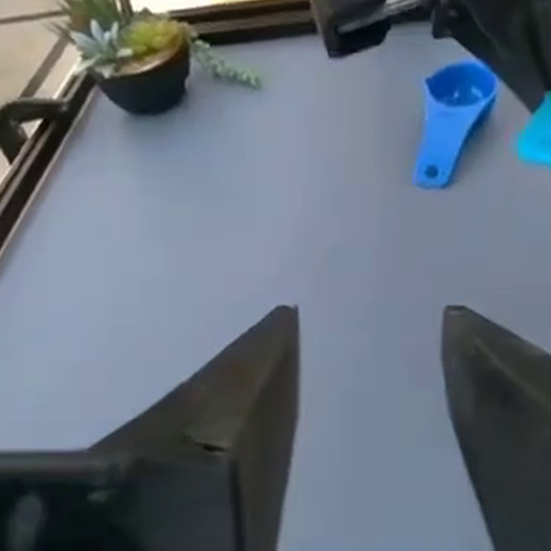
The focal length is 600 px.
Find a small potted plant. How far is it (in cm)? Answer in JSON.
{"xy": [140, 46], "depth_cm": 55.3}
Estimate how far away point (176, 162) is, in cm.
53.8
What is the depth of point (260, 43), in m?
0.667
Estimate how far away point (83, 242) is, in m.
0.482
